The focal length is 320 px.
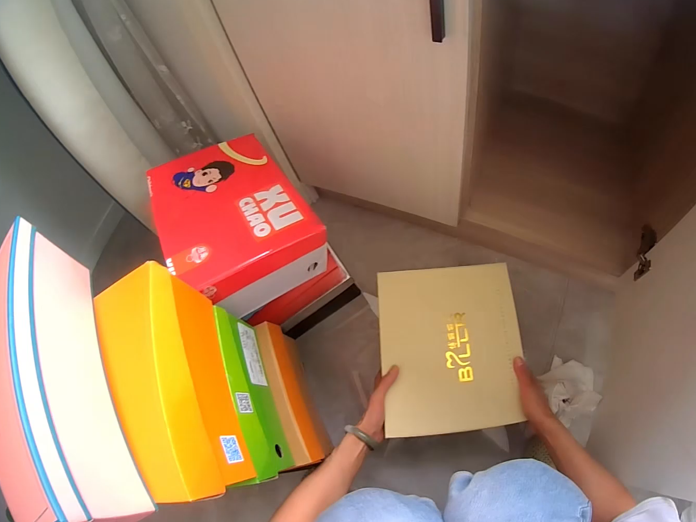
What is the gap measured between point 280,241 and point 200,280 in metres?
0.121

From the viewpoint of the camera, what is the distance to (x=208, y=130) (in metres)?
0.695

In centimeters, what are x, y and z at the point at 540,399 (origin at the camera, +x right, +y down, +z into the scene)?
(29.6, 22.5, 40.5)

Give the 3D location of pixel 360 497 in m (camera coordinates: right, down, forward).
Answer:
(0.002, 0.223, 0.242)

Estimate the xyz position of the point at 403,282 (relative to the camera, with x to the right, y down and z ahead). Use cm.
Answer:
(9.9, 3.8, 56.4)

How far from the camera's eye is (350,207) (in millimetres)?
816

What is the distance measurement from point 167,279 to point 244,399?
163 mm

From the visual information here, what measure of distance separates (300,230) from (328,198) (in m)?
0.430

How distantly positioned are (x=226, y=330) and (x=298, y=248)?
0.485 feet

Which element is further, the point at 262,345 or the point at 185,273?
the point at 262,345

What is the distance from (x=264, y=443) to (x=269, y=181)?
0.383 meters

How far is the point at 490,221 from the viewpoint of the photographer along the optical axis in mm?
615

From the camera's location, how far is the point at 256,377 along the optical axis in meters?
0.403

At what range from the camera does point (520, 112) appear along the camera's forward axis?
576mm

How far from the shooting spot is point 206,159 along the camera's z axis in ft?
1.712

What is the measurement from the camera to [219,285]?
0.396 metres

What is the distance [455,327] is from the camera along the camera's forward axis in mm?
511

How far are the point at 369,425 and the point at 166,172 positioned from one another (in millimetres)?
547

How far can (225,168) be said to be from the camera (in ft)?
1.683
